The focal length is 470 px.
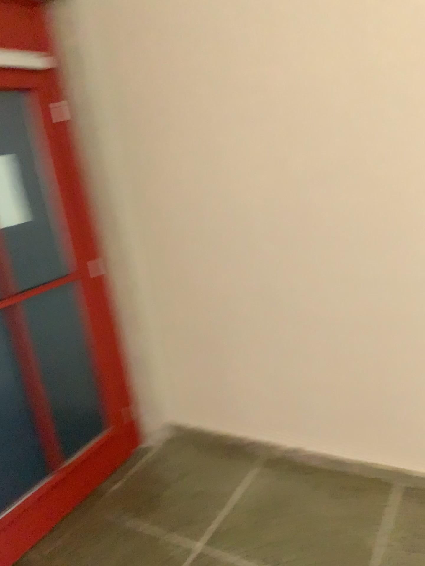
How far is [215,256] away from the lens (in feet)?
7.73

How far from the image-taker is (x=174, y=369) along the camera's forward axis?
2721 millimetres

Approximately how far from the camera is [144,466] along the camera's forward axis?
2582mm

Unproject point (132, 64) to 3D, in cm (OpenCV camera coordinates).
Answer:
(-38, -102, 226)

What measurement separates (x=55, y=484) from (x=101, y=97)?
191 cm

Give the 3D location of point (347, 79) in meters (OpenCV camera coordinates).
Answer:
(0.52, -0.75, 1.80)

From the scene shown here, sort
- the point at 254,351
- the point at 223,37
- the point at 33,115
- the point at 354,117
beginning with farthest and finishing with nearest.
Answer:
1. the point at 254,351
2. the point at 33,115
3. the point at 223,37
4. the point at 354,117

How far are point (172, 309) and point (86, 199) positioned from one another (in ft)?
2.44

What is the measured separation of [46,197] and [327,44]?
1.40 metres

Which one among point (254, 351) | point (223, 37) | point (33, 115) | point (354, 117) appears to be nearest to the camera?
point (354, 117)

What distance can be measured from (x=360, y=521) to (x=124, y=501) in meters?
1.12

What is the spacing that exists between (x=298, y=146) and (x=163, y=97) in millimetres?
713

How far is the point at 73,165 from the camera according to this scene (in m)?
2.38

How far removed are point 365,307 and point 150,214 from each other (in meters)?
1.17

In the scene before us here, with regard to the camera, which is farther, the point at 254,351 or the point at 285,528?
the point at 254,351

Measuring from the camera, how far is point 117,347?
2629 mm

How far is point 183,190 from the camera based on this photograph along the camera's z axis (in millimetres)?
2336

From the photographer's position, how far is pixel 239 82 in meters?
2.02

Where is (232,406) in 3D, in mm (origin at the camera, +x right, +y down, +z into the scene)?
(114, 711, 2580)

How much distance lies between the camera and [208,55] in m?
2.06

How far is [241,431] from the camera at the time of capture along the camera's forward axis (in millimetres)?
2592

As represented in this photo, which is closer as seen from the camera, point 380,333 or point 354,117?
point 354,117

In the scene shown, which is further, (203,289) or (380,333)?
(203,289)
